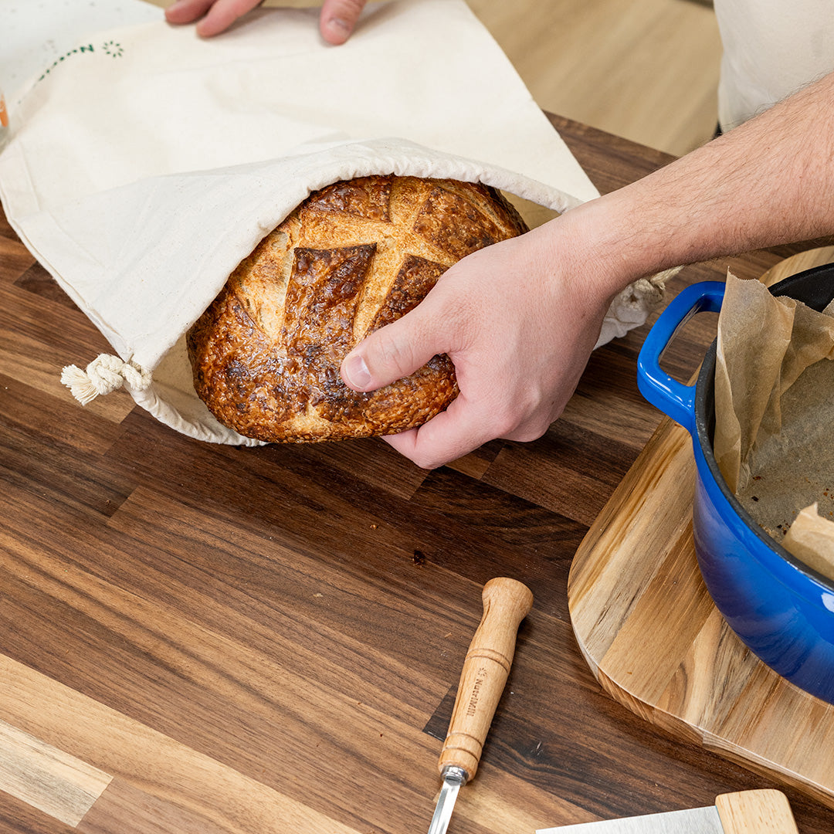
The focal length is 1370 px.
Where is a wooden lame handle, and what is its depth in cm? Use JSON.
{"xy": [485, 673], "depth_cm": 82.2}
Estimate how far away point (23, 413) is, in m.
0.983
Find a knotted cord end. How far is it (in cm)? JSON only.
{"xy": [103, 378], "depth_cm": 86.6}
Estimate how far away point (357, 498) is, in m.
0.936
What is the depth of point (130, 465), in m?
0.955
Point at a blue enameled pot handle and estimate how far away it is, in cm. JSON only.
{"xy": [659, 341], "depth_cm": 81.1}
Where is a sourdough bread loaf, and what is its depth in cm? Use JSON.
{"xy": [337, 308], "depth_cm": 87.8}
